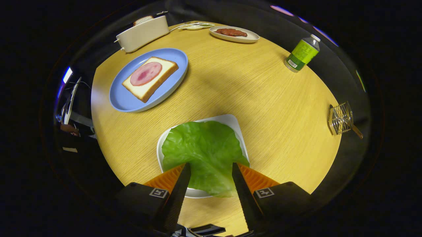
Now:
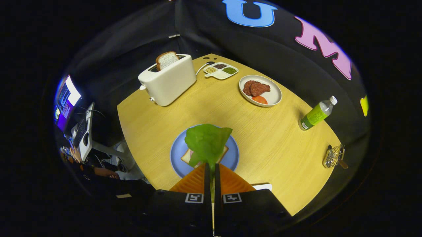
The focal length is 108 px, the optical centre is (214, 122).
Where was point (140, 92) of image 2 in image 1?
[118, 52]
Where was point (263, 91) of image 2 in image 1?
[239, 35]
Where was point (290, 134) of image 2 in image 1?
[273, 69]
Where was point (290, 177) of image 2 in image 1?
[283, 125]
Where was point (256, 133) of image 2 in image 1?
[221, 60]
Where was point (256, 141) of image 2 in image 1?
[220, 65]
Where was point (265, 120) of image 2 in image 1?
[236, 52]
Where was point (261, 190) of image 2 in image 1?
on the gripper
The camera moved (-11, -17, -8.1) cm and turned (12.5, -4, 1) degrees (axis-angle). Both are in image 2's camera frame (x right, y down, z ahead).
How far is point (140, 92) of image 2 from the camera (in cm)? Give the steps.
In image 1: (118, 52)
Lens distortion: too large to triangulate
Depth by eye ~ 47.5 cm
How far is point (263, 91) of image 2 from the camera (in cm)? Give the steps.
In image 1: (239, 35)
Lens distortion: too large to triangulate
Depth by eye ~ 42.4 cm
